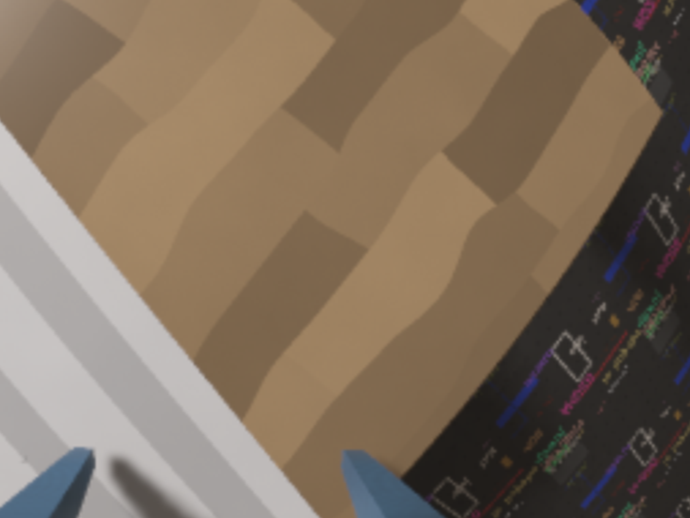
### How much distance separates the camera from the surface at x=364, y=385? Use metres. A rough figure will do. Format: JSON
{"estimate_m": 0.15}

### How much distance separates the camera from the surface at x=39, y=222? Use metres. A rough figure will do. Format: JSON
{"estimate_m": 0.12}

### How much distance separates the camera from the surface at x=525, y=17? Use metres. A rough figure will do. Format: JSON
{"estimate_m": 0.15}

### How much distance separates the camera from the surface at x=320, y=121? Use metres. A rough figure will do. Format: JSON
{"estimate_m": 0.14}

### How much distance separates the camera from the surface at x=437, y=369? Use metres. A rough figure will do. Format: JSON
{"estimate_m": 0.16}

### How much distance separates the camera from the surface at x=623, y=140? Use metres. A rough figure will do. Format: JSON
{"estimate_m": 0.17}

